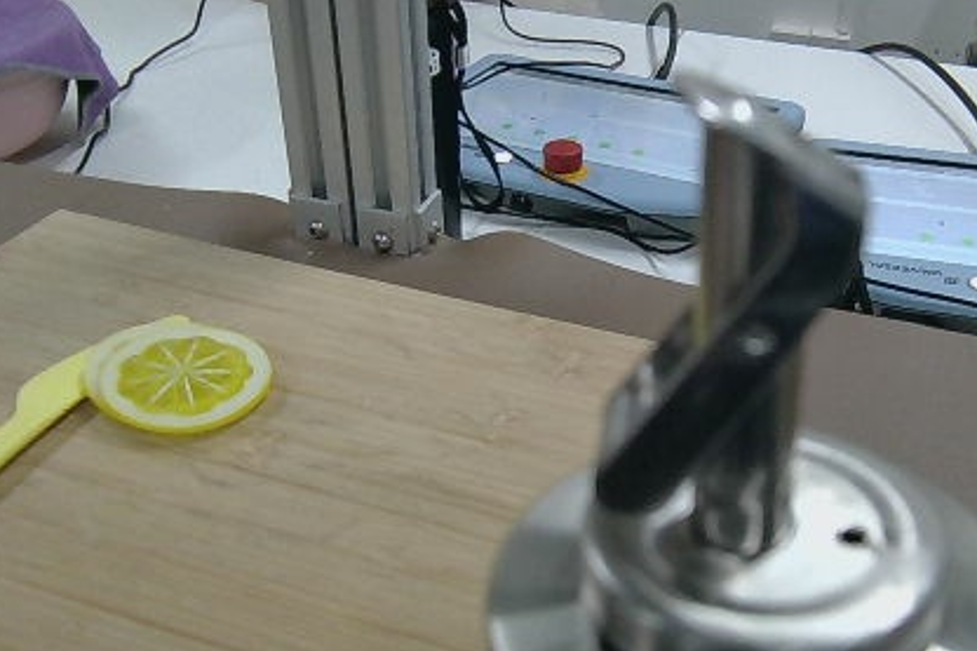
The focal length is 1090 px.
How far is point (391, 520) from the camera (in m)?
0.355
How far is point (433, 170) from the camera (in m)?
0.519
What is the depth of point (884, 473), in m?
0.181
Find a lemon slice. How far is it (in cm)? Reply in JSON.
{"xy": [172, 374], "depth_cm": 39.7}
